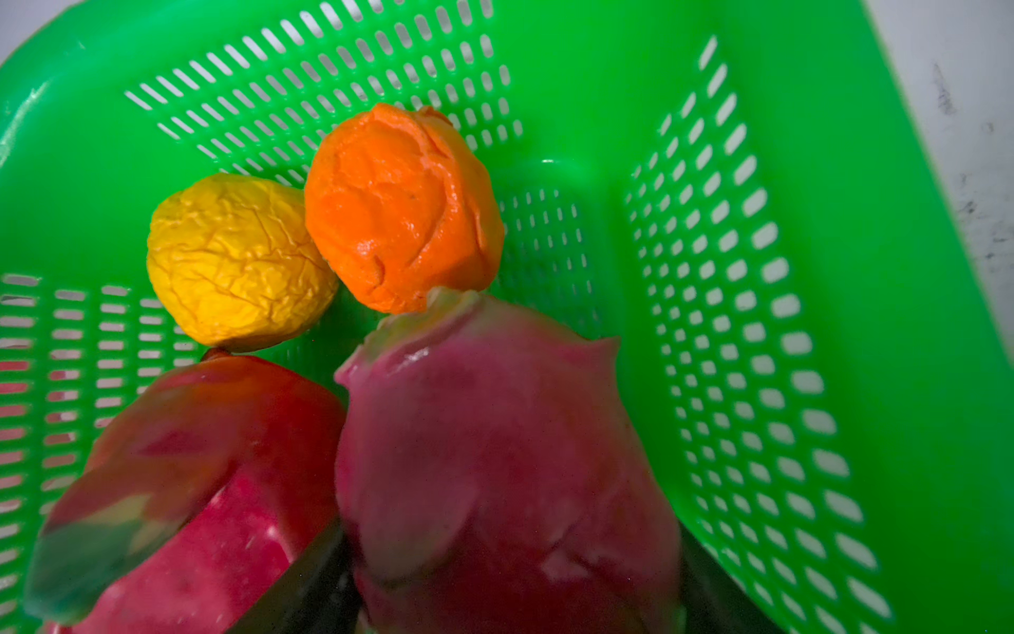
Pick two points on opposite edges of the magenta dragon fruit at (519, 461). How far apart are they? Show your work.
Real size: about 6.1 cm
Edges: (336, 461), (647, 461)
Size in pixels = 647 - 336 = 311 px
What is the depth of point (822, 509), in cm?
7.3
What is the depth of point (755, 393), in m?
0.09
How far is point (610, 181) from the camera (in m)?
0.15
